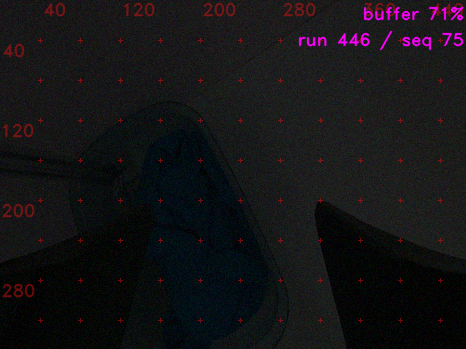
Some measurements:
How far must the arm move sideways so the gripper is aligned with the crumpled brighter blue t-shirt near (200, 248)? 4.7 centimeters to the left
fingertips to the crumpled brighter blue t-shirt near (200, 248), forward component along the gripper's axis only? 9.7 centimeters
